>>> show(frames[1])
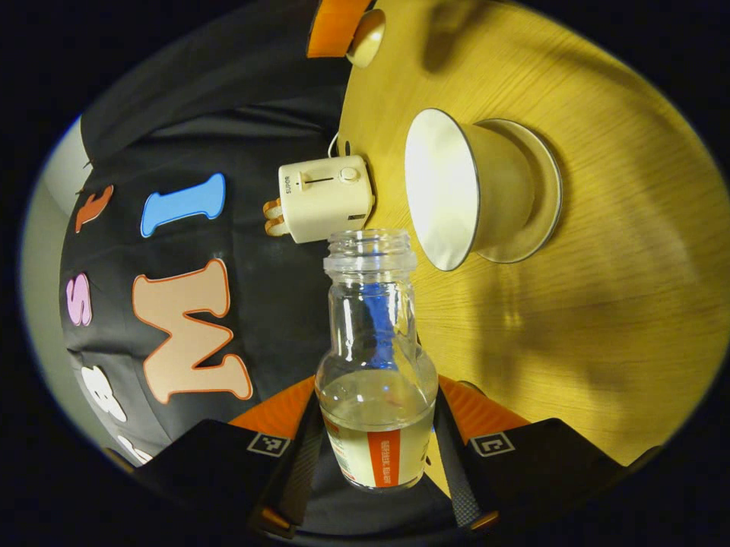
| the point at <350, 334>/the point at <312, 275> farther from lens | the point at <312, 275> |
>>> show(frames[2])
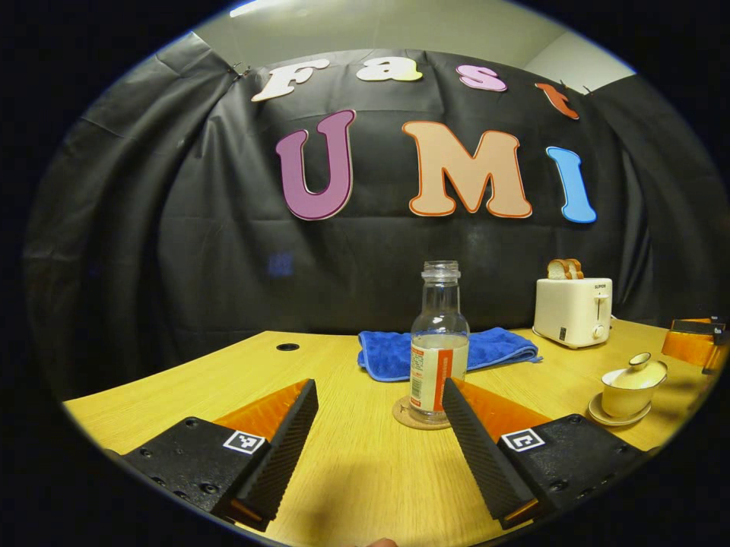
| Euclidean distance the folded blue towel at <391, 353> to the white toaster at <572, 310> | 0.380 meters |
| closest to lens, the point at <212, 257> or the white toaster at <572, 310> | the white toaster at <572, 310> |
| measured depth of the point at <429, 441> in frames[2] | 0.180 meters |
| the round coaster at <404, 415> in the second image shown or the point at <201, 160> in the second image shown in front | the round coaster at <404, 415> in the second image shown |
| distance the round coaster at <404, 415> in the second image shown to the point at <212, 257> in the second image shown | 0.674 meters |
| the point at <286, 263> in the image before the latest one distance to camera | 0.530 meters |
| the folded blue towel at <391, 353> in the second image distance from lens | 0.387 meters |
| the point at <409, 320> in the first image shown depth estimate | 0.104 meters |
